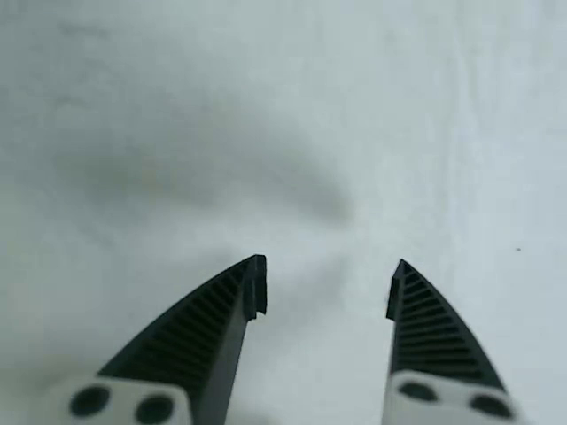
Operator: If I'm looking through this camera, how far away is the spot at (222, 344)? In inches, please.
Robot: approximately 3.7 in
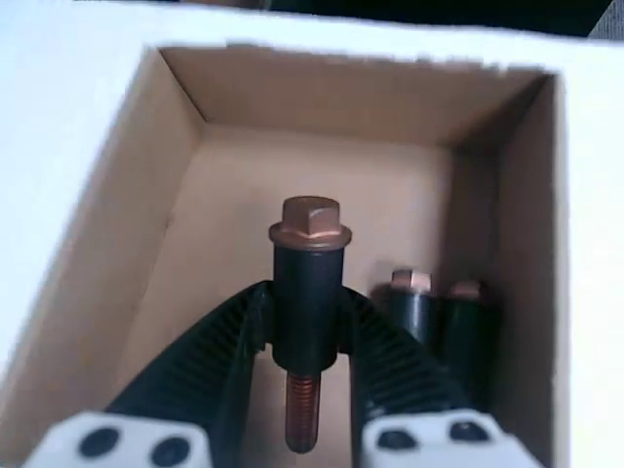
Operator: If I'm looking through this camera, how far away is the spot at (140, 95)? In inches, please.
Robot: approximately 7.1 in
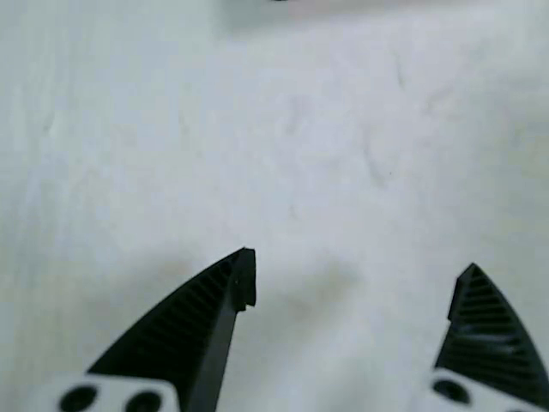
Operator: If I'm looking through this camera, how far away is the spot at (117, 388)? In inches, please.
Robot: approximately 2.9 in
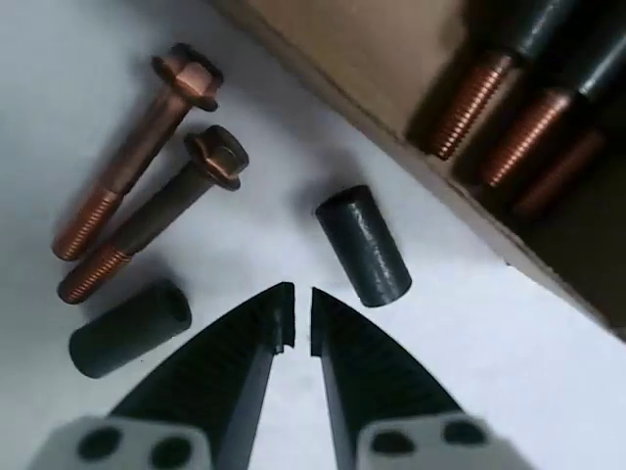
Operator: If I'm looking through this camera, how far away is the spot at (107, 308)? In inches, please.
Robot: approximately 6.0 in
